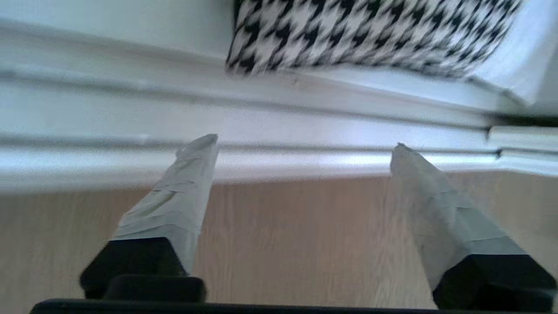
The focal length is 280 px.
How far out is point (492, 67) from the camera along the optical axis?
29.0cm

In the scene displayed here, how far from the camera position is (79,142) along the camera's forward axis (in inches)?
7.54

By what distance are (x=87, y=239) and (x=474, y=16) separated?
384 mm

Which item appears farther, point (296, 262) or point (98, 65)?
point (296, 262)

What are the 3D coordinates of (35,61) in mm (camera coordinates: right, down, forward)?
(-152, -62, 175)

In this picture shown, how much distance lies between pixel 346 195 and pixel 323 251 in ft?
0.298

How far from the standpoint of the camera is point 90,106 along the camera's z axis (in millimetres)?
191

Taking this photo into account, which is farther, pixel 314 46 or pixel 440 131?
pixel 440 131

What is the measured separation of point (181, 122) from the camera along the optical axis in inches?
8.81

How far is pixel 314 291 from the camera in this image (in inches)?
16.57

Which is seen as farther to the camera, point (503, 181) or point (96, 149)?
point (503, 181)

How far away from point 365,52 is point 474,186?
57.9 centimetres

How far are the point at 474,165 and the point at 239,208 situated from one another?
41.6cm

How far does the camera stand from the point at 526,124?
492mm

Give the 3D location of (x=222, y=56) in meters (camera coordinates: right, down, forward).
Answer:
(-0.047, -0.087, 0.232)

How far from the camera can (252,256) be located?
35.5 cm

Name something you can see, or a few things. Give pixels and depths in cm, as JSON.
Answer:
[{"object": "cushion", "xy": [361, 35], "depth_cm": 20.0}]

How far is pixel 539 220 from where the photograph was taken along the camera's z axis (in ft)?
2.881
